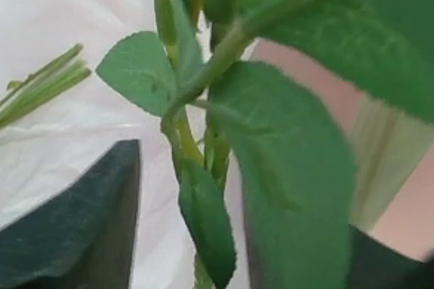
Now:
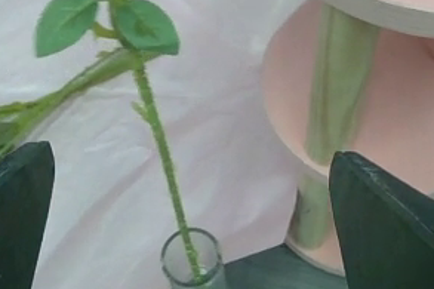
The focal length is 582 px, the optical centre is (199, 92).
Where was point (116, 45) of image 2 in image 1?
[28, 71]
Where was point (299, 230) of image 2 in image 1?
out of view
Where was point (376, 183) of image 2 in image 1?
on the gripper
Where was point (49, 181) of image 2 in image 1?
on the gripper
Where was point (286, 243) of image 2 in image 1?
out of view
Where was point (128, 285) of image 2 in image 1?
out of view
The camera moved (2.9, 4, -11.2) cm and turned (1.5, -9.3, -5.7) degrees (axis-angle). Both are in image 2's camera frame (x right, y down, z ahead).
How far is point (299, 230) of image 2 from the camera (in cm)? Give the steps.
Same point in image 1: out of view, so can't triangulate
Depth by eye ≈ 49.2 cm
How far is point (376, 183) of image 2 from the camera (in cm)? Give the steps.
Same point in image 1: it moves with the camera, so can't triangulate
Depth by eye ≈ 11.6 cm
